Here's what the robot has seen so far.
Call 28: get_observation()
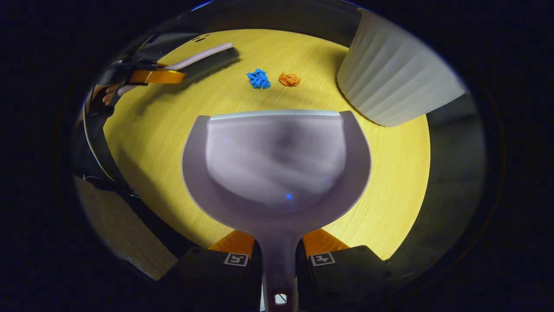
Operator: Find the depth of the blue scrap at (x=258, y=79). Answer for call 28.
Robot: 20.9 cm, roughly.
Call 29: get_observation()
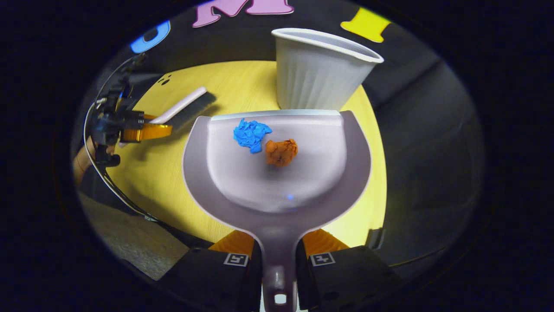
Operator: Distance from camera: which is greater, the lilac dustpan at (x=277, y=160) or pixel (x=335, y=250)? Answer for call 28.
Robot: The lilac dustpan at (x=277, y=160).
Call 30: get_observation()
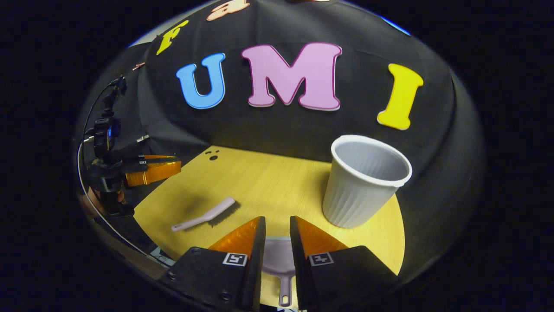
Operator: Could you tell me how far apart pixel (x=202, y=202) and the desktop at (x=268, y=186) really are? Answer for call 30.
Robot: My estimate is 26.5 cm.
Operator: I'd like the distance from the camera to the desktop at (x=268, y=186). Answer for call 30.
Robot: That's 52.3 cm.
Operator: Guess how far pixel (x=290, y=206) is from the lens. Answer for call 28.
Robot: That's 14.9 cm.
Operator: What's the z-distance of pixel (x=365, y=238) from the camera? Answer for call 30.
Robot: That's 28.2 cm.
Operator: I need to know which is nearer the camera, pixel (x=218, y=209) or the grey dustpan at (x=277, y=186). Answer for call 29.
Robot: Pixel (x=218, y=209) sits closer.
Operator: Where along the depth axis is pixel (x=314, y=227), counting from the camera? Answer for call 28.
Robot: 10.9 cm, roughly.
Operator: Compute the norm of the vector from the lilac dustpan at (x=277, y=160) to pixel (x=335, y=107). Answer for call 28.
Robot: Around 16.2 cm, point to point.
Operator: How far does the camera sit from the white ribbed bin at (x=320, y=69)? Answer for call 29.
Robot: The white ribbed bin at (x=320, y=69) sits about 17.5 cm away.
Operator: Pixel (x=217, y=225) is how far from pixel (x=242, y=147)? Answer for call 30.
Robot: Looks like 50.9 cm.
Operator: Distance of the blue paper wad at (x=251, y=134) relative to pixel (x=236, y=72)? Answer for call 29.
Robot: Estimated: 44.6 cm.
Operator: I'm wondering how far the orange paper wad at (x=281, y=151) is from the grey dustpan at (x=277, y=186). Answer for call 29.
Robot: Roughly 4.7 cm in a straight line.
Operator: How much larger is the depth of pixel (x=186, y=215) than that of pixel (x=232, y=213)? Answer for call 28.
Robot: I'd say 4.3 cm.
